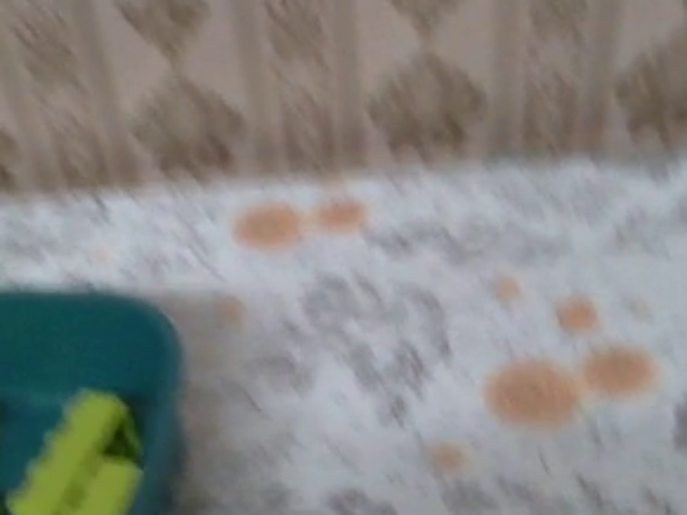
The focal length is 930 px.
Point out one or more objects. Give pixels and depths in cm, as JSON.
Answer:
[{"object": "dark teal tub", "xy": [29, 367], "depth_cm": 41.4}]

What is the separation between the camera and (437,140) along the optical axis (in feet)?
1.855

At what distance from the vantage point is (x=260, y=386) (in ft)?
1.408

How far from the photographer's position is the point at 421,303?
463mm

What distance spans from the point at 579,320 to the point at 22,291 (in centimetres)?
25.8

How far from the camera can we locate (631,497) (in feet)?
1.220

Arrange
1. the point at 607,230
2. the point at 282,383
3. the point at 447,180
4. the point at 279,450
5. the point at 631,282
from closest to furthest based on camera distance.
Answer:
the point at 279,450
the point at 282,383
the point at 631,282
the point at 607,230
the point at 447,180

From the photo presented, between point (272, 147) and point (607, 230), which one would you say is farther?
point (272, 147)

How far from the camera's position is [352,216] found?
519 mm

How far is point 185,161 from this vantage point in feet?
1.875

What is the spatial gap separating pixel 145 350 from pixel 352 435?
9.9 centimetres

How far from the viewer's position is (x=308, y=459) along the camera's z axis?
1.299ft

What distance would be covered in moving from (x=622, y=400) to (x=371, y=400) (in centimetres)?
11.0

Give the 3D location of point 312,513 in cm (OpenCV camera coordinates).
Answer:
(-1.3, 10.6, 37.5)

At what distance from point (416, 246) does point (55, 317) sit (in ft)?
0.641

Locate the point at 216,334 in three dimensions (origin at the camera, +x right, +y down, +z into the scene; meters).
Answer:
(-0.064, 0.039, 0.457)

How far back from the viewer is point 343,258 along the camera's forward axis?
494 mm

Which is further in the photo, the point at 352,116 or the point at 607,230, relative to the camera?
the point at 352,116
